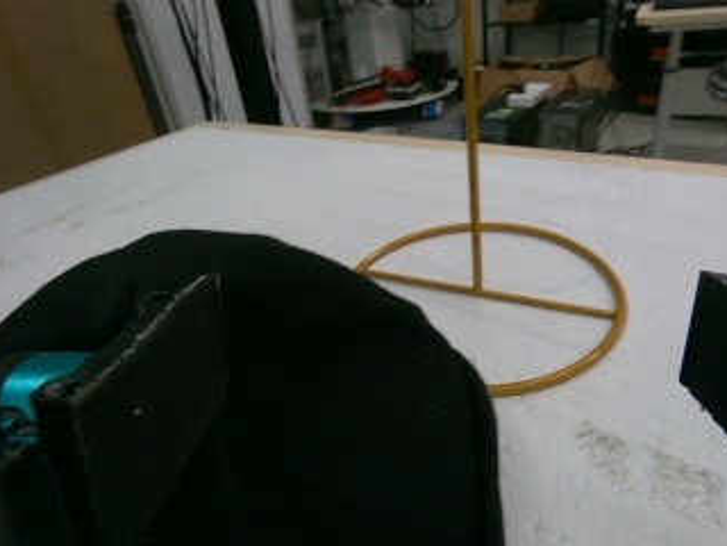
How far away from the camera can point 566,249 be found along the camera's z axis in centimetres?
30.0

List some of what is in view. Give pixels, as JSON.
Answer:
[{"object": "cap", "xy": [296, 387]}]

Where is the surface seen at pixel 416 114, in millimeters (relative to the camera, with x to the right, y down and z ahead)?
(339, -992, 3083)

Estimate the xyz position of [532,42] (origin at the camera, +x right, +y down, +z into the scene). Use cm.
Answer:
(107.9, -147.1, 305.7)

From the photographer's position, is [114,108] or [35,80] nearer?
[35,80]

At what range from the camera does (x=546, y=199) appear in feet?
1.21

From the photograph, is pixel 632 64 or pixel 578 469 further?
pixel 632 64

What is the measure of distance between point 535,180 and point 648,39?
2570 mm

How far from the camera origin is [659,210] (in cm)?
32.6

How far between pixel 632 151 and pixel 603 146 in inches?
5.95

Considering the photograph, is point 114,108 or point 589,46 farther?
point 589,46

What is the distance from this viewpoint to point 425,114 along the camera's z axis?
3045mm

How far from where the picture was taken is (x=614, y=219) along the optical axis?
325 millimetres

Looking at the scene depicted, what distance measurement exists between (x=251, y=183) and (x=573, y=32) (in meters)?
3.06

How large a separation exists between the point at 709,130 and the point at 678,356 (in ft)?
8.74

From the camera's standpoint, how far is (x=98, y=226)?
0.45m

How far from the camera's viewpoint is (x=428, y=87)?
3.07 m

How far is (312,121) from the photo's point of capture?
3.04 metres
